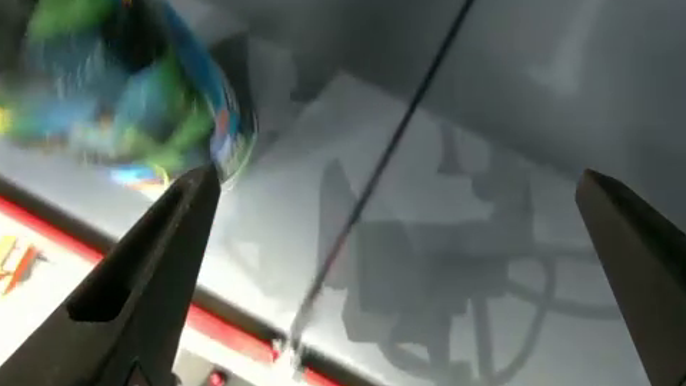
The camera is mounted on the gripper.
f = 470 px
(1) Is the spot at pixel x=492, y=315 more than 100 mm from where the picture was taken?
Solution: Yes
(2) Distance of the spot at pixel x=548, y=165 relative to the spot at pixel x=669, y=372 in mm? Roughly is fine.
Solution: The actual distance between the spot at pixel x=669, y=372 and the spot at pixel x=548, y=165 is close to 150 mm.
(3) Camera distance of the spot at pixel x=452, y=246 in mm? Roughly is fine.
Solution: The distance between the camera and the spot at pixel x=452, y=246 comes out to 215 mm.
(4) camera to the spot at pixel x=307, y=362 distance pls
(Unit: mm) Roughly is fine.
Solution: The camera is separated from the spot at pixel x=307, y=362 by 213 mm.
